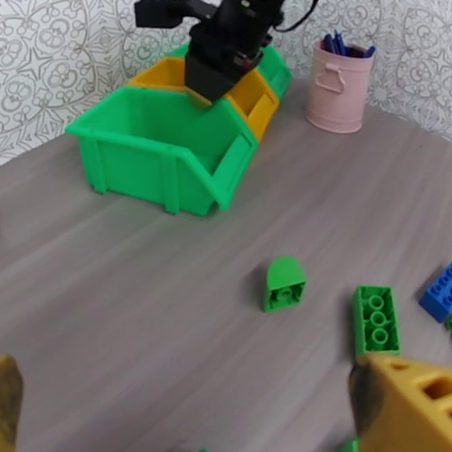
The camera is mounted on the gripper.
**Question:** Which way should I push the blue lego near (442, 296) to get it closer to the short green brick near (284, 278): left or right, from the camera's view? Return JSON.
**Answer:** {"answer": "left"}

**Question:** If the arm picks up the blue lego near (442, 296) and sets it down on the short green brick near (284, 278), is its sideways motion in the image leftward? Return JSON.
**Answer:** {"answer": "yes"}

